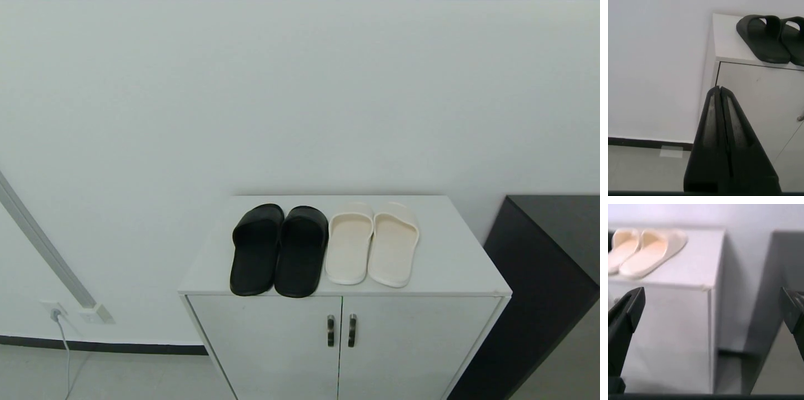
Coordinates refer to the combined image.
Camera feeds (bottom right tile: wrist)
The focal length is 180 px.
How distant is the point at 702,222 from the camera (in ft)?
1.952

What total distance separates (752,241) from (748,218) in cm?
7.8

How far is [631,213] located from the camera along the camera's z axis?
58.9 centimetres

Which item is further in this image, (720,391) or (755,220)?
(720,391)

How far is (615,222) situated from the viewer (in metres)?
0.613

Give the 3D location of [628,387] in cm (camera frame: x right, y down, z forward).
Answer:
(-41.5, 45.8, 93.3)

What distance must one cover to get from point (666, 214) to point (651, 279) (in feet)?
0.983

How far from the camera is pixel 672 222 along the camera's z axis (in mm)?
600

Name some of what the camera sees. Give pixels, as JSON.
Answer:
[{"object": "slippers", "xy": [647, 254]}]

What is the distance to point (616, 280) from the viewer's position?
40.9 centimetres

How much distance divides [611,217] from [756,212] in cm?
48.9

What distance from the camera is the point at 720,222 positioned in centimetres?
59.3

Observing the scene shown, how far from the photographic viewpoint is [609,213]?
593mm

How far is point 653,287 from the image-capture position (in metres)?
0.413

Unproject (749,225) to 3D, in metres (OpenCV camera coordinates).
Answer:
(0.142, -0.253, 0.591)

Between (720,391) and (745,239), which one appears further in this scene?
(720,391)

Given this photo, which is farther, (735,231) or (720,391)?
(720,391)

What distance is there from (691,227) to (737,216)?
155 millimetres
